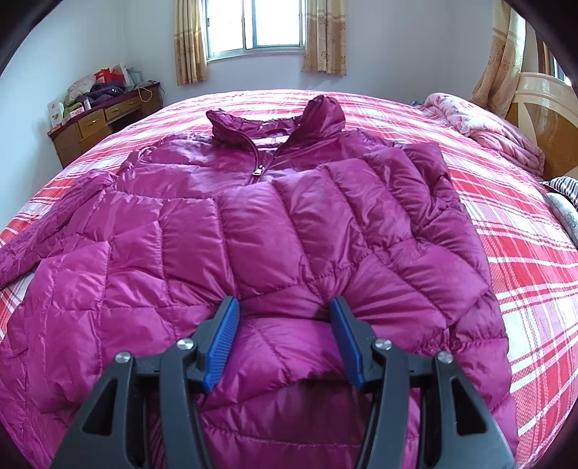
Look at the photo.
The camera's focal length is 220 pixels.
Operator: Point to the jacket.
Robot: <252, 234>
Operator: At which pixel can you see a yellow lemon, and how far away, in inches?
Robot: I don't see any yellow lemon in this image.
